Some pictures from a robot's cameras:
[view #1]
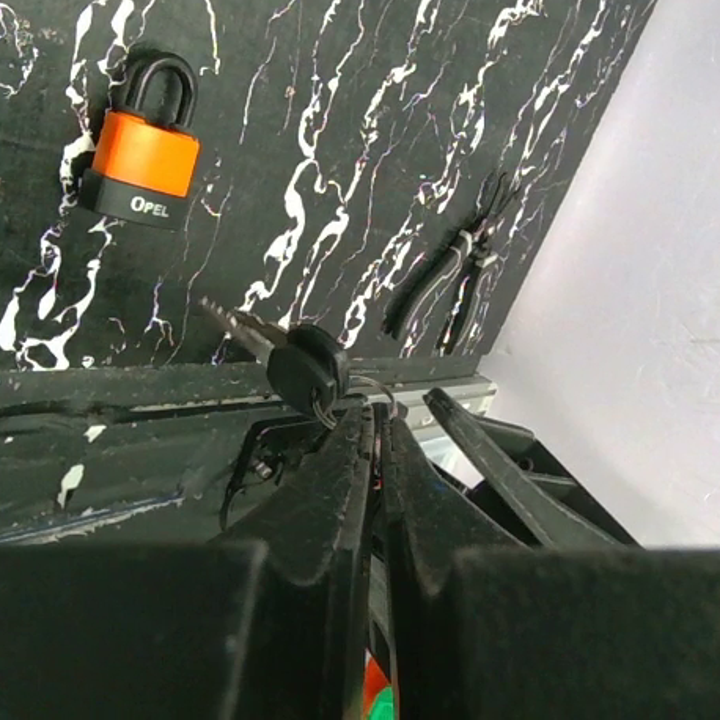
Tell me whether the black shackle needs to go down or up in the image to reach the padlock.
Down.
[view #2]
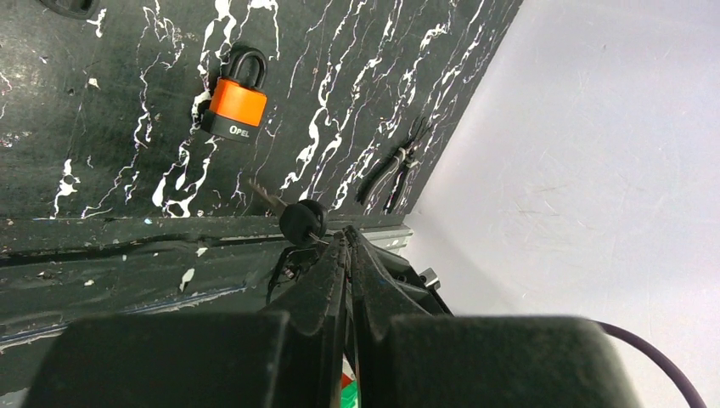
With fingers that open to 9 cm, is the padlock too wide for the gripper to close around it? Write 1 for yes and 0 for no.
0
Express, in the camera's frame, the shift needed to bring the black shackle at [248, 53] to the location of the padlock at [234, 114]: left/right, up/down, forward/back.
Left: 1 cm, down: 5 cm, forward: 0 cm.
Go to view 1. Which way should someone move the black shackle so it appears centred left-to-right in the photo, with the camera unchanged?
Right.
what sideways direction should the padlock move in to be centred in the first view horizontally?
Right.
